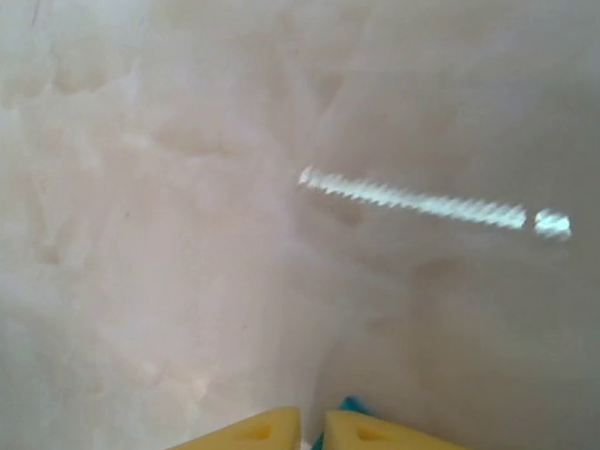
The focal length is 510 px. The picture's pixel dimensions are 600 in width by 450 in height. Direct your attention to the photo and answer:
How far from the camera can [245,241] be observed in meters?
0.099

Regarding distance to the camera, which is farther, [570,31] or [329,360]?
[329,360]

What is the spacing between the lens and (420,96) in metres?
0.078

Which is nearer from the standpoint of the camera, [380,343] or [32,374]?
[380,343]

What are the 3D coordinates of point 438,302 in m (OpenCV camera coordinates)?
(0.022, 0.012, 0.080)

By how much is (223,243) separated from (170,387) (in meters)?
0.038

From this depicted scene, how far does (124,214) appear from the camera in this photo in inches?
4.57

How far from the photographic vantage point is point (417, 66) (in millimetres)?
78

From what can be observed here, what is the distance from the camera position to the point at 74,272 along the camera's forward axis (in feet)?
0.422

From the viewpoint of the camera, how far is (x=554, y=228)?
7.0cm

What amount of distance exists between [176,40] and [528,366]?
0.087 m

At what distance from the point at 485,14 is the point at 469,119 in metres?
0.015

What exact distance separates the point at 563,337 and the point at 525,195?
0.021 meters

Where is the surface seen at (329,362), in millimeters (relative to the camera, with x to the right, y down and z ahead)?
(5, 25, 92)

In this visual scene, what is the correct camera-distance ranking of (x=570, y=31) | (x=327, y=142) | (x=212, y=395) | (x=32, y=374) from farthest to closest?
(x=32, y=374) → (x=212, y=395) → (x=327, y=142) → (x=570, y=31)

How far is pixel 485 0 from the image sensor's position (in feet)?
0.235

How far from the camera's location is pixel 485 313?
76 millimetres

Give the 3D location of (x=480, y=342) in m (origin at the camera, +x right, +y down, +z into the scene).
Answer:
(0.028, 0.018, 0.077)

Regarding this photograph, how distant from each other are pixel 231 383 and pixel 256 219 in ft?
0.115

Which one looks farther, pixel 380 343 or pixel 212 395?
pixel 212 395

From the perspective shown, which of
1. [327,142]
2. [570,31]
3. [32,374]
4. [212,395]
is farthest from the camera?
[32,374]

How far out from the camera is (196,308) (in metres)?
0.107

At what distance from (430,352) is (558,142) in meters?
0.037
